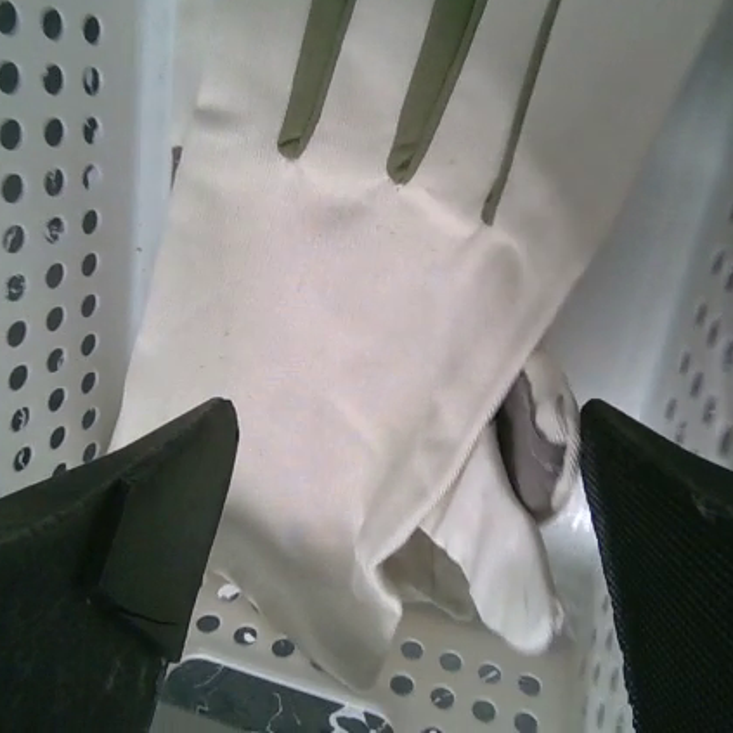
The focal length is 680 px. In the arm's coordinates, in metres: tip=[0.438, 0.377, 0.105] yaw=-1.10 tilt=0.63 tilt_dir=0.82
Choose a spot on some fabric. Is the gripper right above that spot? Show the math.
Fabric: pixel (366, 312)
Spot straight below the gripper: (456, 340)
Offset right in the image ~ -0.030 m
Offset up in the image ~ 0.004 m
Image right, in the arm's axes = (cos(yaw), sin(yaw)) = (cos(-1.10), sin(-1.10)) = (0.454, -0.891)
Image up, in the arm's axes = (-sin(yaw), cos(yaw)) = (0.891, 0.454)
Move = offset right * image right + offset up * image up = -0.030 * (0.454, -0.891) + 0.004 * (0.891, 0.454) = (-0.010, 0.029) m
Target = tip + move = (0.438, 0.377) + (-0.010, 0.029) = (0.428, 0.406) m
Length of the move = sqrt((-0.010)**2 + 0.029**2) = 0.031 m
Lined up (within 0.02 m)? 0.031 >= 0.02, so no
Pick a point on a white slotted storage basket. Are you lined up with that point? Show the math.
White slotted storage basket: pixel (26, 12)
Spot straight below the gripper: (456, 340)
Offset right in the image ~ -0.115 m
Offset up in the image ~ 0.090 m
Image right, in the arm's axes = (cos(yaw), sin(yaw)) = (cos(-1.10), sin(-1.10)) = (0.454, -0.891)
Image up, in the arm's axes = (-sin(yaw), cos(yaw)) = (0.891, 0.454)
Move = offset right * image right + offset up * image up = -0.115 * (0.454, -0.891) + 0.090 * (0.891, 0.454) = (0.028, 0.143) m
Target = tip + move = (0.438, 0.377) + (0.028, 0.143) = (0.466, 0.520) m
Length of the move = sqrt(0.028**2 + 0.143**2) = 0.146 m
Lined up (within 0.02 m)? 0.146 >= 0.02, so no
